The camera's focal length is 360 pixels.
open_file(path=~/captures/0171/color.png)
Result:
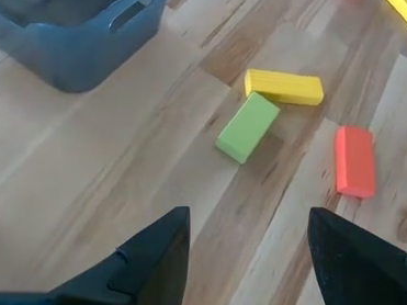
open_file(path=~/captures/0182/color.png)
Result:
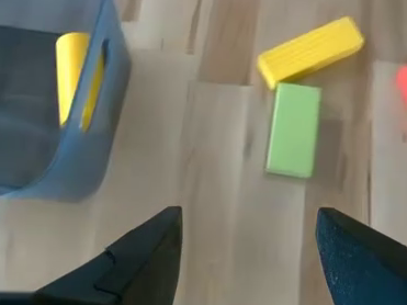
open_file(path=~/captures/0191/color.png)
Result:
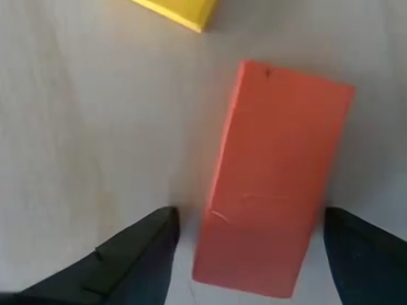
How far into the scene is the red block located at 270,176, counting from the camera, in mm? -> Roughly 90 millimeters
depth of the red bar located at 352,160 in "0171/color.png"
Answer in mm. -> Roughly 307 millimeters
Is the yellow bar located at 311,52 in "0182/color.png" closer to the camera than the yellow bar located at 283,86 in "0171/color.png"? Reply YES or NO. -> YES
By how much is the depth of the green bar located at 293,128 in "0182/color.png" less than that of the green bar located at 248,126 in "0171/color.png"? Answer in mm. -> 63 millimeters
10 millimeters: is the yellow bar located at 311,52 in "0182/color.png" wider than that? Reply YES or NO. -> YES
